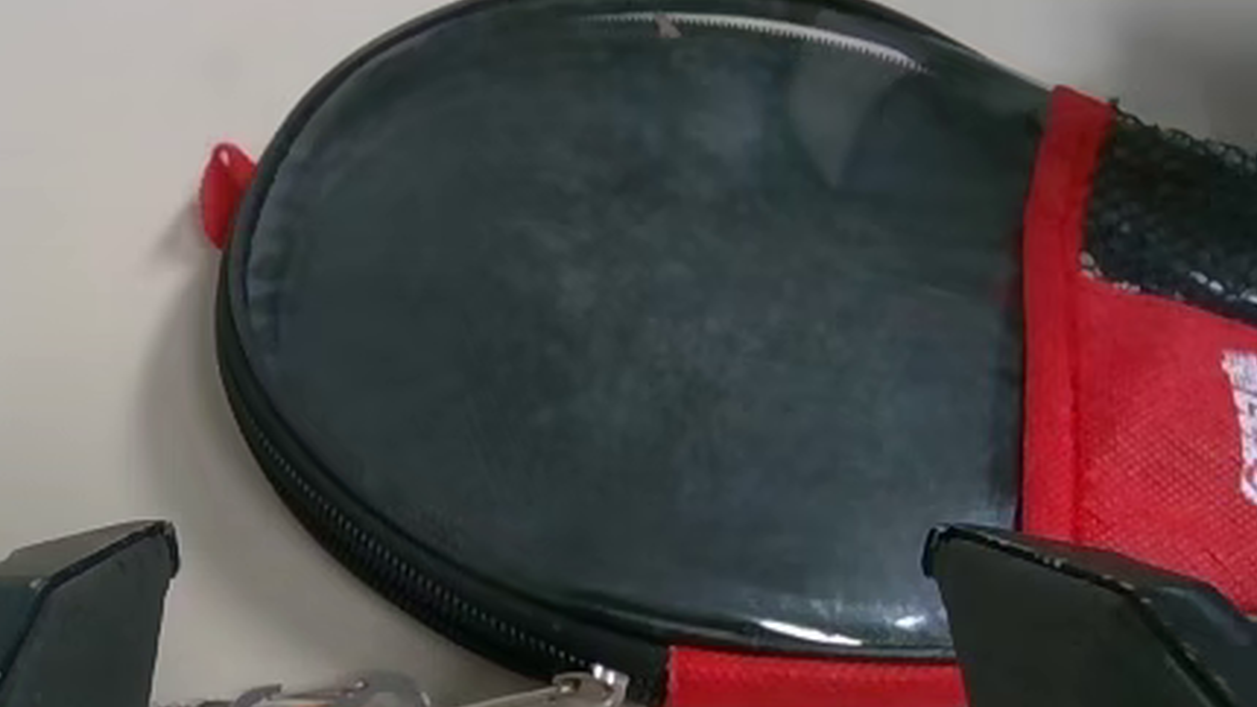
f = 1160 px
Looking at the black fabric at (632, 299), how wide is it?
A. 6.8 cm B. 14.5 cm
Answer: B
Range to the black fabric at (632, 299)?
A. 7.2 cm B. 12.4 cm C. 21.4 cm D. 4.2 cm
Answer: C
